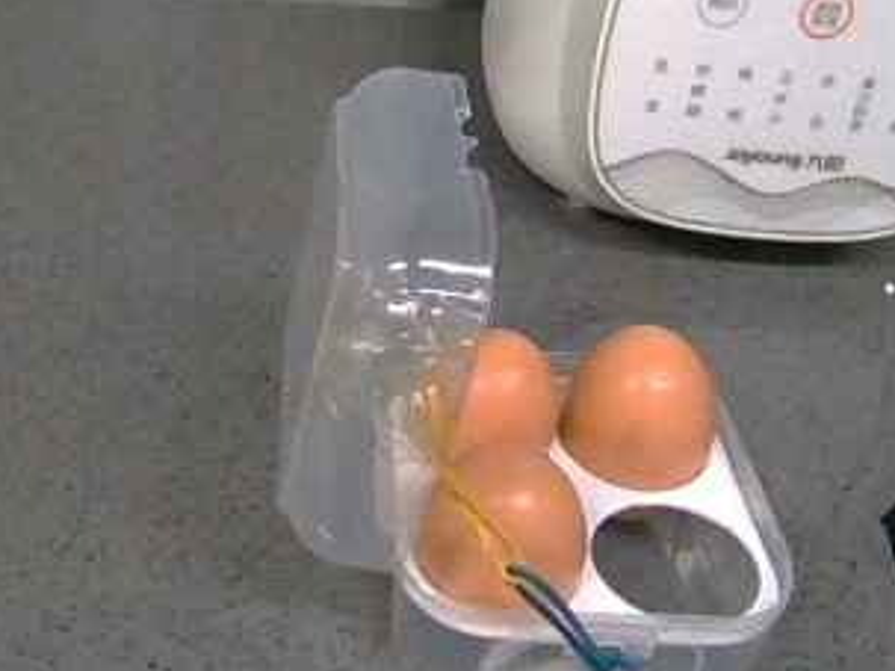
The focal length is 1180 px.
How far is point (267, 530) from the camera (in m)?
0.337
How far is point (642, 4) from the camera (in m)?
0.414
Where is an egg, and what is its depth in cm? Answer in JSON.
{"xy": [639, 415], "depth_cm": 30.8}
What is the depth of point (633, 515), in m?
0.304
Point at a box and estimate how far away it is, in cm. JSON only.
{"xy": [683, 592], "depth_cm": 29.1}
